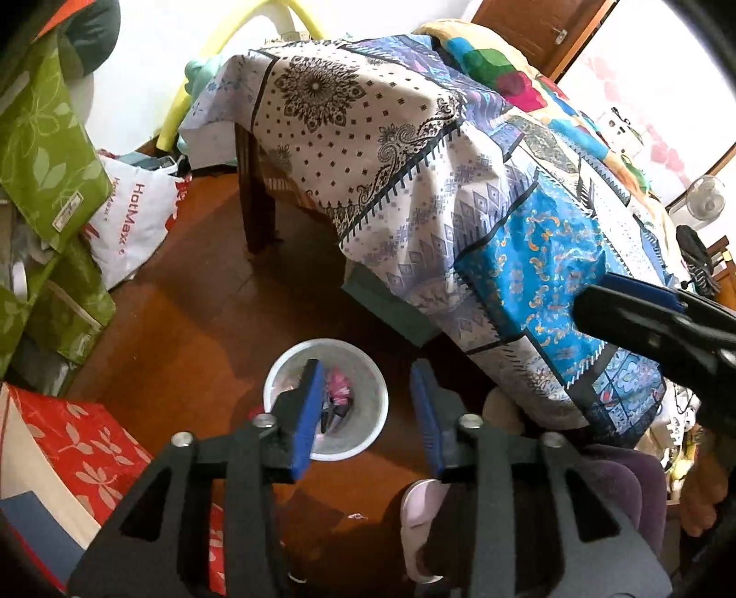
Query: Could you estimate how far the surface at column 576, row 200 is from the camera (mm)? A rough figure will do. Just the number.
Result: 299
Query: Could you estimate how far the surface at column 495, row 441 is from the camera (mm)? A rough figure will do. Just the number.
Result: 68
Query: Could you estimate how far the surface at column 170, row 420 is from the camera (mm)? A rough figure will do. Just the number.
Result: 430
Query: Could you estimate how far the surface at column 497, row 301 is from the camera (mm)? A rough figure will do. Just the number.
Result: 276
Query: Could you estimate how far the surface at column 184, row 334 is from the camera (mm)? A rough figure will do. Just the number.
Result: 508
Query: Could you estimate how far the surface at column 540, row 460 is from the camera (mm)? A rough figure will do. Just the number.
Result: 61
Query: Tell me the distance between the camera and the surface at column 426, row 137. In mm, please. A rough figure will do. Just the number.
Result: 214
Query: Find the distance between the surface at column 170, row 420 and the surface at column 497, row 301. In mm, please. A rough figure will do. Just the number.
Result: 613
